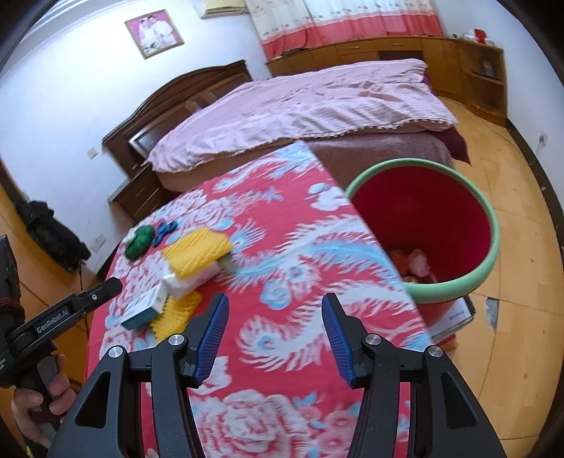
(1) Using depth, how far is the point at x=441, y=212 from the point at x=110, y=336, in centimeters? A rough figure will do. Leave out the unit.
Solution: 64
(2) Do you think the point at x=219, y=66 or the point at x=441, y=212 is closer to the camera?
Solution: point at x=441, y=212
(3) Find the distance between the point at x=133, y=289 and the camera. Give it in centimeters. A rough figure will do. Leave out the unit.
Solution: 34
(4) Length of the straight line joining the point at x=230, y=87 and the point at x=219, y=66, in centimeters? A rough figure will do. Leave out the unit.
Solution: 35
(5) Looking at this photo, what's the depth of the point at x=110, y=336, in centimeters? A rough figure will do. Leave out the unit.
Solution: 28
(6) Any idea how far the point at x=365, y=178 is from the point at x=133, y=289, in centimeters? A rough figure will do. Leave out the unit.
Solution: 45
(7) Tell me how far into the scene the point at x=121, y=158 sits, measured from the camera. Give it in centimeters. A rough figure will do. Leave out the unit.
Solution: 153
